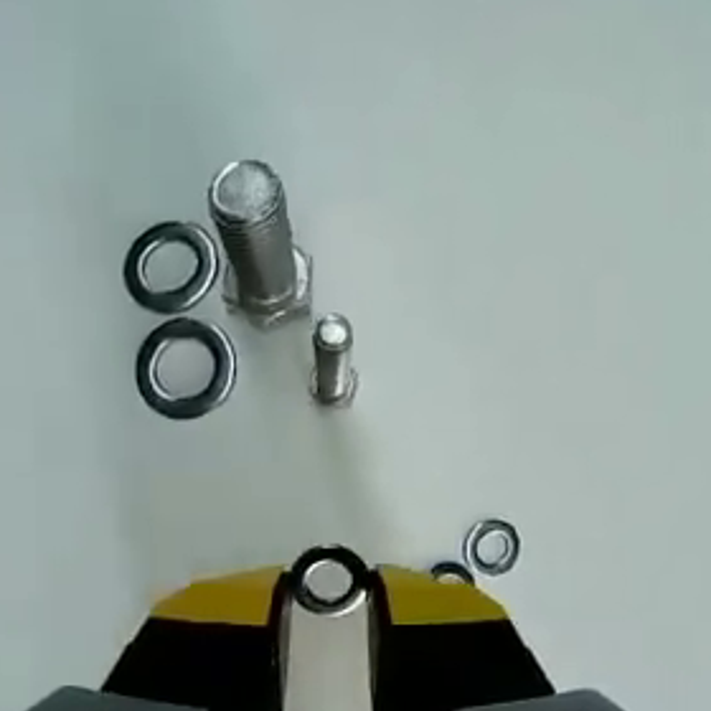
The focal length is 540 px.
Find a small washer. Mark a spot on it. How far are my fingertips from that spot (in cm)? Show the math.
Where the fingertips would meet: pixel (357, 556), depth: about 12.8 cm
Small washer: pixel (179, 328), depth: about 18.5 cm
Ahead = object depth - fingertip depth = 18.5 - 12.8 = 5.7 cm
Right of the fingertips: about -5.8 cm
Down from the fingertips: about -5.8 cm
Total distance = sqrt(ahead^2 + right^2 + down^2) = sqrt(5.7^2 + (-5.8)^2 + (-5.8)^2) = 10.0 cm
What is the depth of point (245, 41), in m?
0.228
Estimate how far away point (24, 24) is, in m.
0.247
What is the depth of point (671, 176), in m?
0.202
